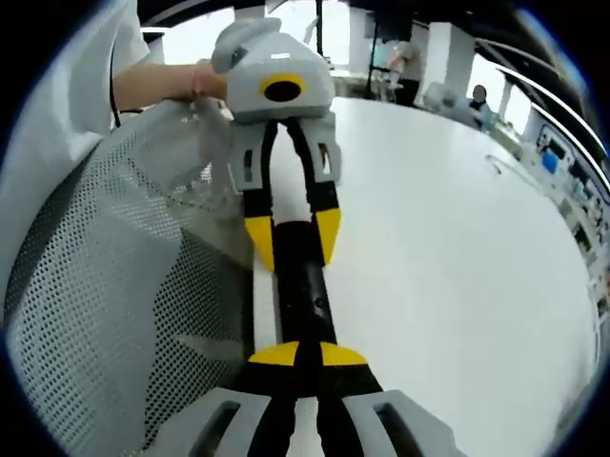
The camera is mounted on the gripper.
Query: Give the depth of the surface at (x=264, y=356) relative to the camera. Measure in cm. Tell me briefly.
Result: 8.2 cm or so.
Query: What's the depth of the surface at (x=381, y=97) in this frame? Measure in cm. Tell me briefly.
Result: Roughly 157.9 cm.
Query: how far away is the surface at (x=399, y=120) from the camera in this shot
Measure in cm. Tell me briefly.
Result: Roughly 45.9 cm.
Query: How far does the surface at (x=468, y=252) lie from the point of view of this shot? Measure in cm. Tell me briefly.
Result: Somewhere near 18.5 cm.
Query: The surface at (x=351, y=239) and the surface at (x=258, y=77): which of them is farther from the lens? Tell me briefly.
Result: The surface at (x=351, y=239), by depth.
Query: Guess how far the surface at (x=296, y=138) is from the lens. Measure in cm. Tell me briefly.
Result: I'd say 15.2 cm.
